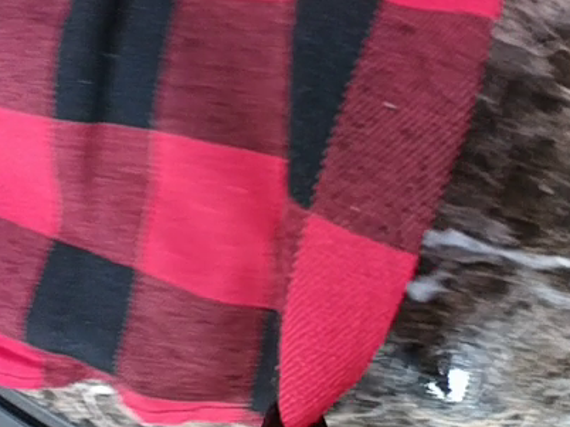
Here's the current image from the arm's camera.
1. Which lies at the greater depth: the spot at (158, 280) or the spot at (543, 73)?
Looks like the spot at (158, 280).
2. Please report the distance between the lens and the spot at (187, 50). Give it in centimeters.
Approximately 12.4 centimeters.
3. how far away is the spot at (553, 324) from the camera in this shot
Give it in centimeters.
It's about 11.5 centimeters away.
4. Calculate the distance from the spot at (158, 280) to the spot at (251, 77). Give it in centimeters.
Straight line: 6.4 centimeters.
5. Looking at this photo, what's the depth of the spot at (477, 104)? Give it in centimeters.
It's about 11.0 centimeters away.
